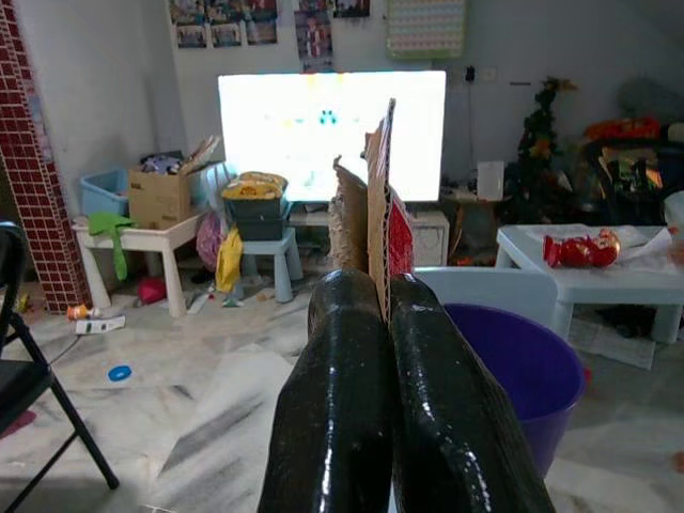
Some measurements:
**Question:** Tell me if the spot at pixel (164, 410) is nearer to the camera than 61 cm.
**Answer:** No.

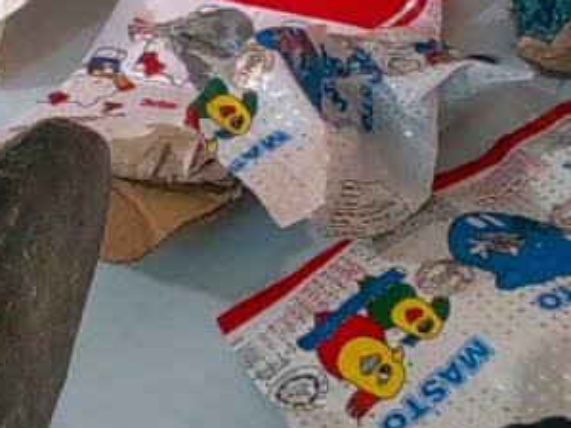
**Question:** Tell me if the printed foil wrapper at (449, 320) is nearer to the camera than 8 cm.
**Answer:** No.

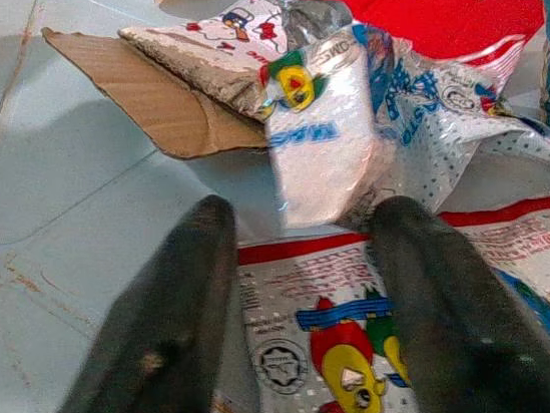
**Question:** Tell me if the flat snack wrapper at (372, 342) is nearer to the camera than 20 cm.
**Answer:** Yes.

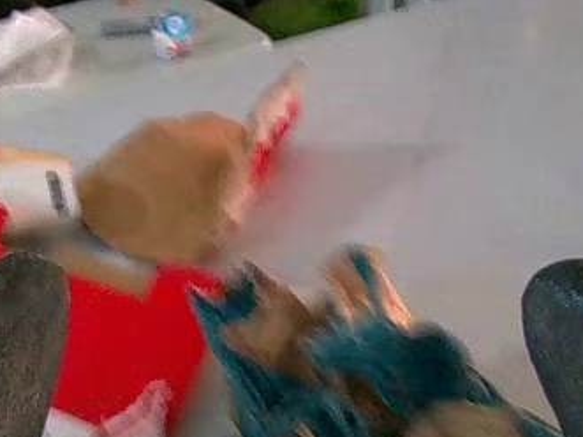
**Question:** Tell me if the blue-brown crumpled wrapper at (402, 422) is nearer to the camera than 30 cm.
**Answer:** Yes.

